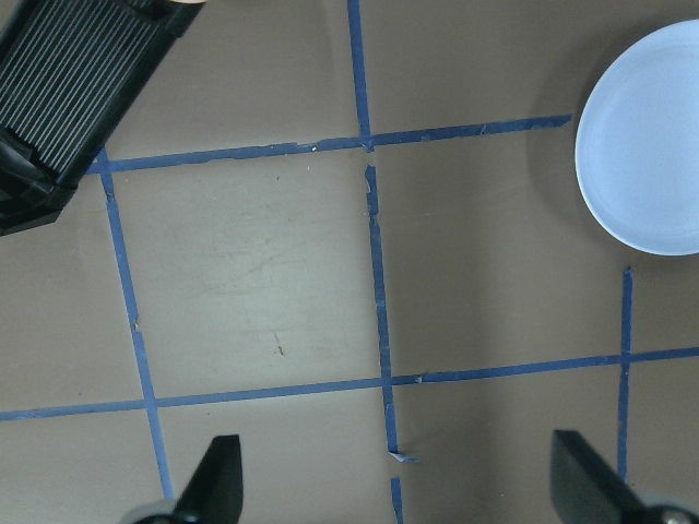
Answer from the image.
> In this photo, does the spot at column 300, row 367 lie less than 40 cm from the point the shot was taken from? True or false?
false
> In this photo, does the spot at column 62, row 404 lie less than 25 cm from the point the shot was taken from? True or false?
false
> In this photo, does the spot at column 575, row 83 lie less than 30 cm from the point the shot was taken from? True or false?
false
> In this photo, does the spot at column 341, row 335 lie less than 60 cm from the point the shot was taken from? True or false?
true
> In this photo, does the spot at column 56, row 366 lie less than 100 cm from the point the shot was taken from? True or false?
true
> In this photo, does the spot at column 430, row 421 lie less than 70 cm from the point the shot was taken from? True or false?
true
